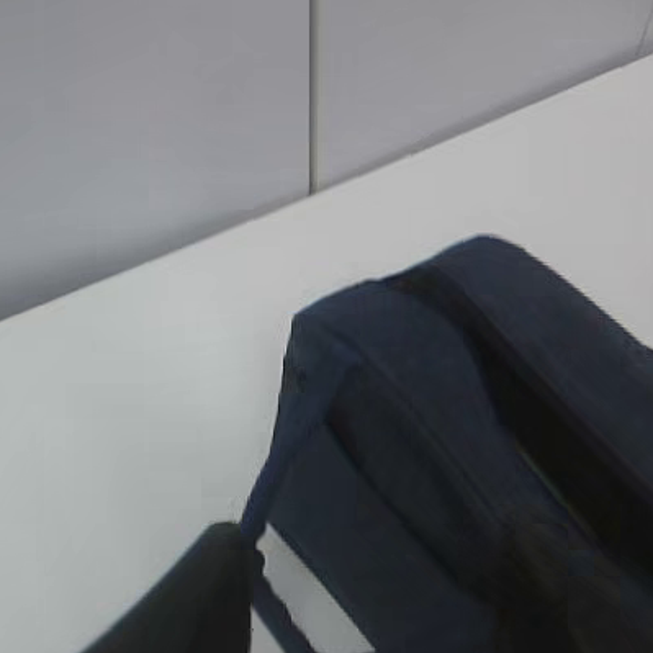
the bag at (555, 395) from gripper fingertips = 23.3 cm.
